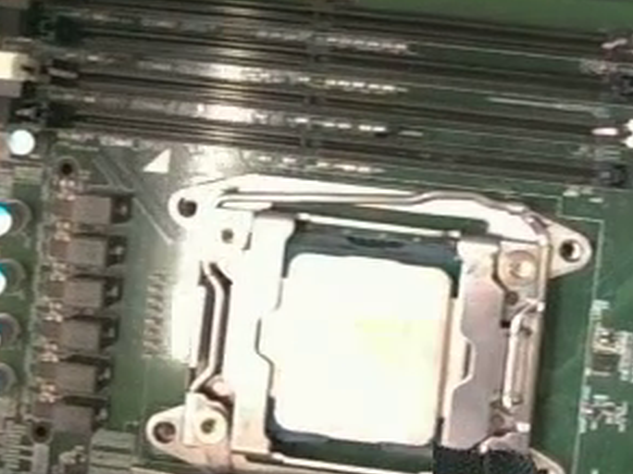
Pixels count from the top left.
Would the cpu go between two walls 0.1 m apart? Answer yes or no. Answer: Yes.
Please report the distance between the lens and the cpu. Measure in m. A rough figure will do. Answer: Around 0.20 m.
